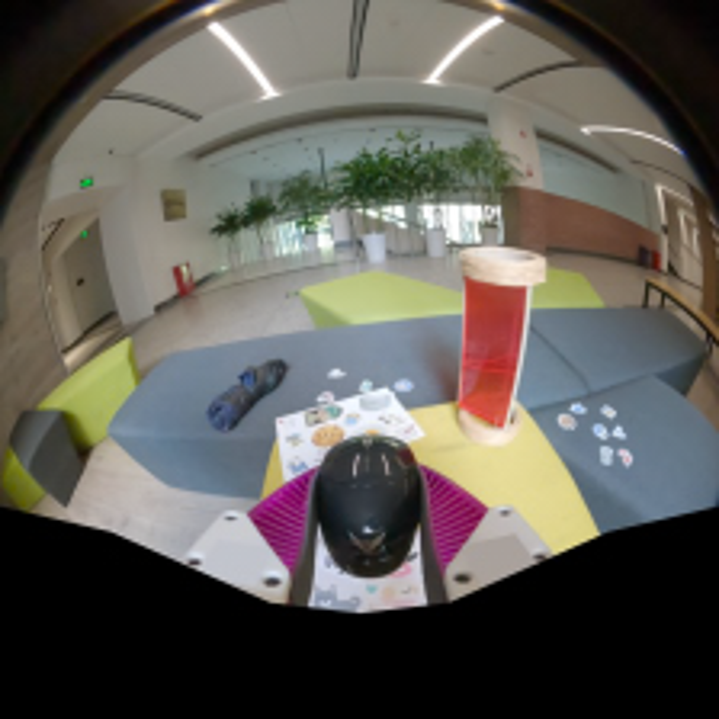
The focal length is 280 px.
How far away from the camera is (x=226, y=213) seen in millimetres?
5521

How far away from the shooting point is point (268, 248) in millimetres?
5880

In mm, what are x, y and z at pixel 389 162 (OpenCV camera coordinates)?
(408, -2673, 3114)

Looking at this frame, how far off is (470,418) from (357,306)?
75.0 cm

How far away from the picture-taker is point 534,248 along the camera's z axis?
3971 millimetres

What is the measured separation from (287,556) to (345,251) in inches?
216.43

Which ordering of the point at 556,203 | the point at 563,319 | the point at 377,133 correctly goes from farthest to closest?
1. the point at 377,133
2. the point at 556,203
3. the point at 563,319

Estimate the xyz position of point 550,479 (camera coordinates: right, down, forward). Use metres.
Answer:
(0.255, 0.162, 0.283)

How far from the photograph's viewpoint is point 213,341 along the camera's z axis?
84.11 inches

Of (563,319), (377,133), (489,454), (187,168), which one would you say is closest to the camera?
(489,454)

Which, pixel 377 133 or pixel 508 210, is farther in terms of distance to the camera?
pixel 377 133

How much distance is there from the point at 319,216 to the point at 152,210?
3.61m

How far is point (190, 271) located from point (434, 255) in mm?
4643

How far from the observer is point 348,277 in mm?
1490

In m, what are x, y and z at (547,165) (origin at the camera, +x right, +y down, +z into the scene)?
(3.999, -4.132, 3.758)

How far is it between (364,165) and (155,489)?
4011mm

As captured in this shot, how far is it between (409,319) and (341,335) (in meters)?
0.23

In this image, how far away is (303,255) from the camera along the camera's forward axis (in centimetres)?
553.3

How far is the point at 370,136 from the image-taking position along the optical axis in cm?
498.4

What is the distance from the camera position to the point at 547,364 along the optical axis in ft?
1.93

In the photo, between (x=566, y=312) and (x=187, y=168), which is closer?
(x=566, y=312)

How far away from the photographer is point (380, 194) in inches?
132.59

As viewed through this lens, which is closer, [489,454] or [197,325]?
[489,454]
